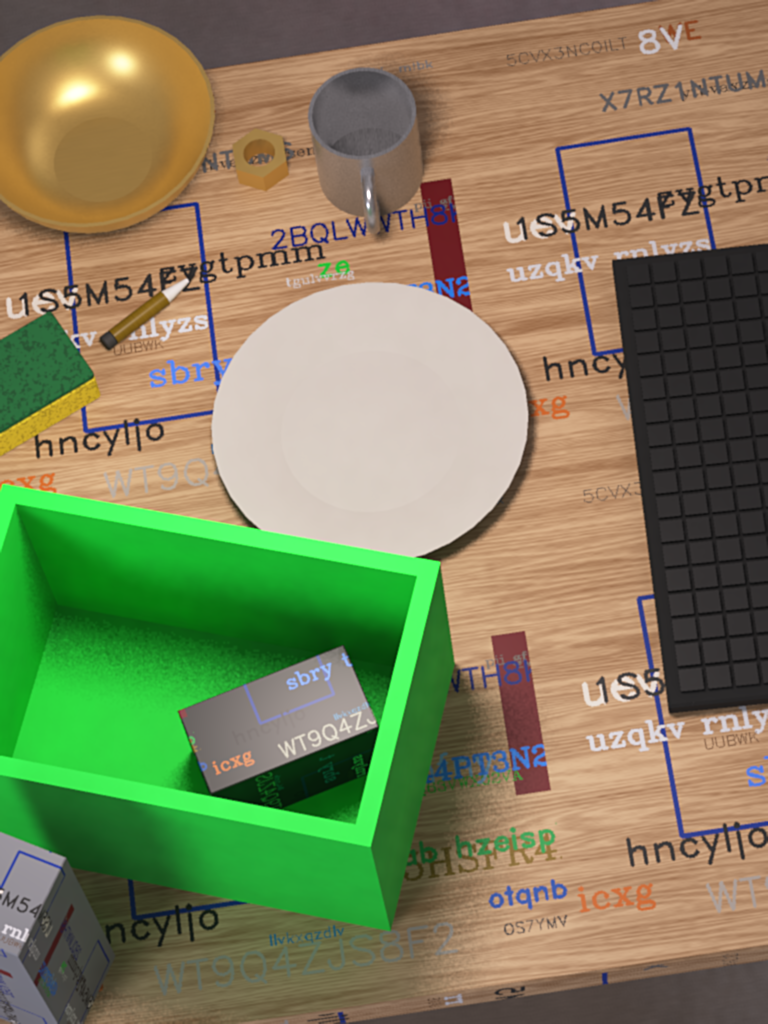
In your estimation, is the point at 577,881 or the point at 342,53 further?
the point at 342,53

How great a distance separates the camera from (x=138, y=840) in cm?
208.5

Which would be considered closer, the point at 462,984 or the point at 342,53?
the point at 462,984

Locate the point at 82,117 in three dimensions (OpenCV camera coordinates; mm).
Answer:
(-232, -303, 2434)

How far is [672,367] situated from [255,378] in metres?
0.303

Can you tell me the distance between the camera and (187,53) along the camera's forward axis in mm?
2386

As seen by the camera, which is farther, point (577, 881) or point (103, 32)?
point (103, 32)

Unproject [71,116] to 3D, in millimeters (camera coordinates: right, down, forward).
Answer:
(-240, -304, 2434)

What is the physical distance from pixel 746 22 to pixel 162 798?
814 millimetres

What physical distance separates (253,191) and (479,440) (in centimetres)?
27.9

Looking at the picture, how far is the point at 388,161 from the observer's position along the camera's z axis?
2319mm

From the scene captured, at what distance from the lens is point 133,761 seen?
2.203 metres

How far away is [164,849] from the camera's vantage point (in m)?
2.089

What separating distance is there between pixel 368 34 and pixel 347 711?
49.05 inches

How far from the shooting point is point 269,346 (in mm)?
2322

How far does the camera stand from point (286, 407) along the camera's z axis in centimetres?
231.2

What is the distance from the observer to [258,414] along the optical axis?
2305 mm
